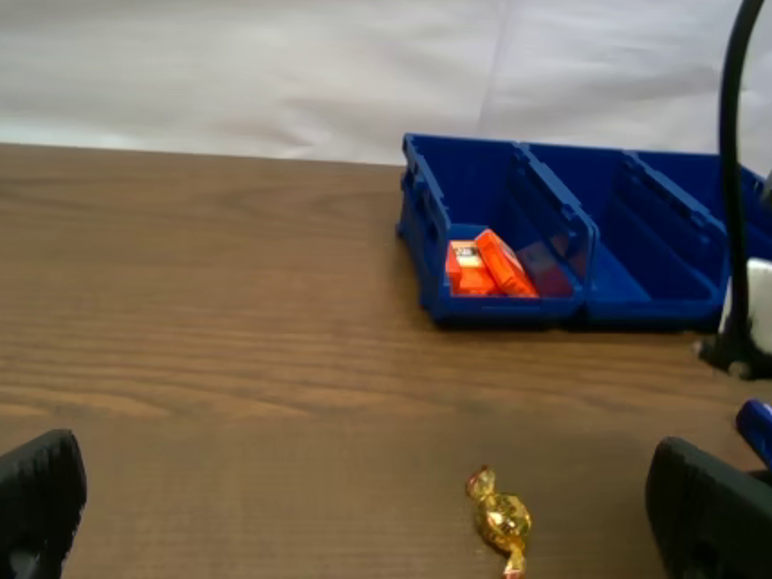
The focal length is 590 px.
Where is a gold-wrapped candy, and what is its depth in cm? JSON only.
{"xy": [500, 509], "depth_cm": 27.3}
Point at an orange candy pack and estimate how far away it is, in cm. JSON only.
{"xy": [500, 260], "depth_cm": 42.5}
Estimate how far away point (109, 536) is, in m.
0.25
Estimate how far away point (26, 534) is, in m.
0.09
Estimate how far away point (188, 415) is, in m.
0.32
